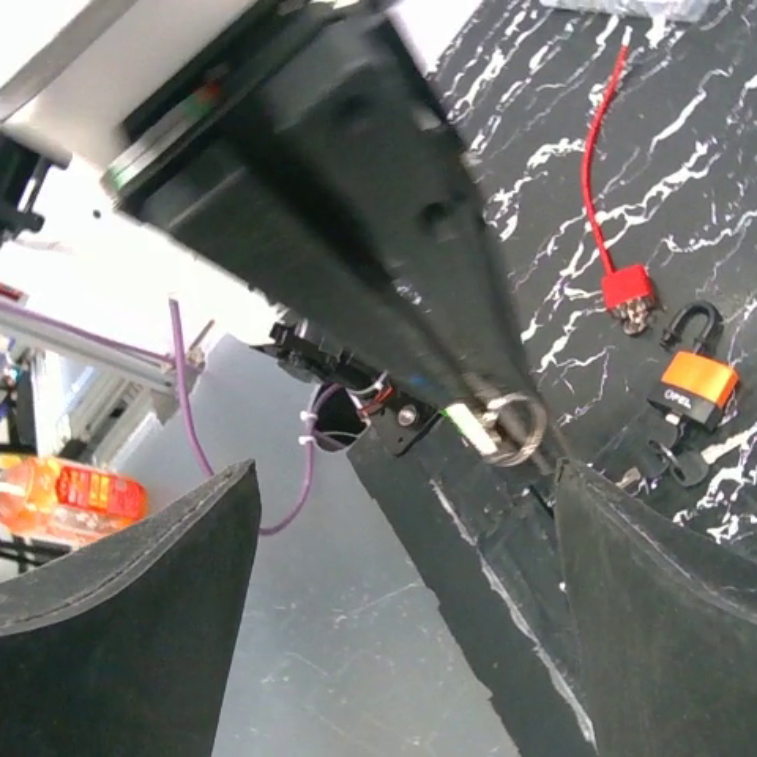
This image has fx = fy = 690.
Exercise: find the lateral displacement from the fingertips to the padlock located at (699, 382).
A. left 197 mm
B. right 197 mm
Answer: B.
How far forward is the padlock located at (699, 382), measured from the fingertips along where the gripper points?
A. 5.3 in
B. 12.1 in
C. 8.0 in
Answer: C.
